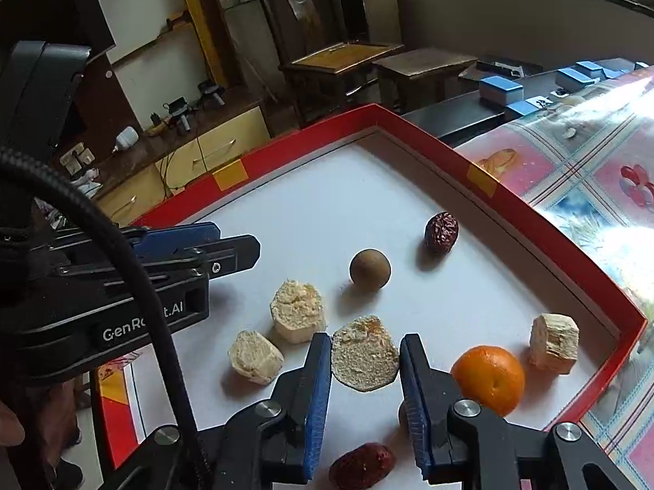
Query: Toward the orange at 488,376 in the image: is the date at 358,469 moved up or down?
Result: up
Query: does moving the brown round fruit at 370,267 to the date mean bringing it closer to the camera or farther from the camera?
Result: closer
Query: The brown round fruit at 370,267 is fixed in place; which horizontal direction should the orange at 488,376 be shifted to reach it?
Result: left
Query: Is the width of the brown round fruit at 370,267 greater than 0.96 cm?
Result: Yes
